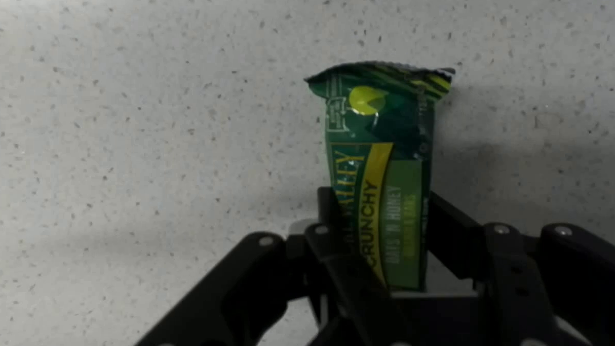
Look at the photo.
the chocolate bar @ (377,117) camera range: 5 in.
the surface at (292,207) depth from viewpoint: 8 in.
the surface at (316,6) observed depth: 7 in.
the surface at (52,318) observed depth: 9 in.
